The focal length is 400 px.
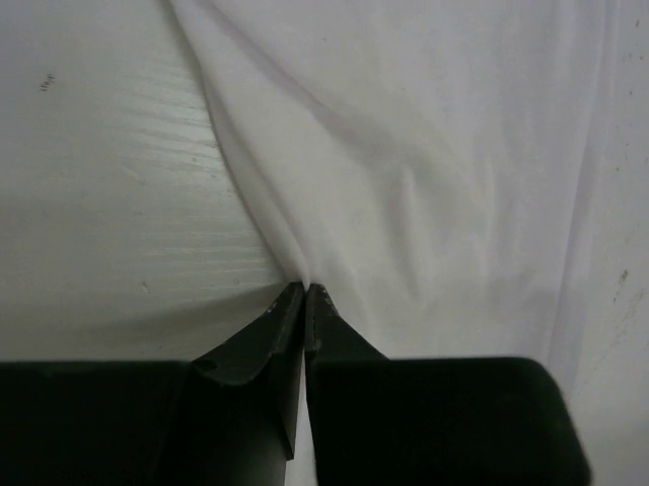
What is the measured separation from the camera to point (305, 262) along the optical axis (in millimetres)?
152

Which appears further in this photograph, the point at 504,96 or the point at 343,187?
the point at 504,96

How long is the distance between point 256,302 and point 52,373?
0.373 ft

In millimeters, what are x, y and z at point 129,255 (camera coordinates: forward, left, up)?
(124, 59, -2)

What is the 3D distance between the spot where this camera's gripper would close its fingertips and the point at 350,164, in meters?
0.054

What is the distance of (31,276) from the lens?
113 millimetres

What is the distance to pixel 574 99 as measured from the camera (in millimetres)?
219

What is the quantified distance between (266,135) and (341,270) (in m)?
0.060

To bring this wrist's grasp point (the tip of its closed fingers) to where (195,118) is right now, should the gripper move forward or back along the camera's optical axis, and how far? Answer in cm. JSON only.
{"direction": "back", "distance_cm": 2.1}

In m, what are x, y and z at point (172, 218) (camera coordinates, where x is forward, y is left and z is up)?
(0.129, 0.047, 0.010)

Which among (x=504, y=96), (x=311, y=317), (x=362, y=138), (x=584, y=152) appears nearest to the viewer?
(x=311, y=317)

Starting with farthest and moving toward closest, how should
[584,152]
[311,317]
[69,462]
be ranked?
1. [584,152]
2. [311,317]
3. [69,462]

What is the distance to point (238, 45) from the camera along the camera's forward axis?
0.432 ft

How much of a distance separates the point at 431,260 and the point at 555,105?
11.7 centimetres

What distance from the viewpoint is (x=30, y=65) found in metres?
0.107

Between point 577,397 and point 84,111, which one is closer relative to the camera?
point 84,111

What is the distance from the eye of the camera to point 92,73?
0.114 metres

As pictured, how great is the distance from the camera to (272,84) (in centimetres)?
13.9

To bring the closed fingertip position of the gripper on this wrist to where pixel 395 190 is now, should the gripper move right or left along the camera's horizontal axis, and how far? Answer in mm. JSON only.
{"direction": "right", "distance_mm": 38}

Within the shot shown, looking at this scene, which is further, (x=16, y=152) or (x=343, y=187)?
(x=343, y=187)

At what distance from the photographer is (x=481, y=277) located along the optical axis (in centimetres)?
20.1

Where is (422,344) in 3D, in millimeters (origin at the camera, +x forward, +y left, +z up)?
(188, -50, -46)

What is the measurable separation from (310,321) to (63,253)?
0.077 m

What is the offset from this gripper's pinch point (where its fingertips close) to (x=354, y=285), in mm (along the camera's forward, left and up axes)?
(14, -20, 2)

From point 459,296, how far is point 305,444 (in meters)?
0.153

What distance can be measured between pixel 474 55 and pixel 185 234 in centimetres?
15.2

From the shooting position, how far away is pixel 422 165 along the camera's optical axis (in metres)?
0.172
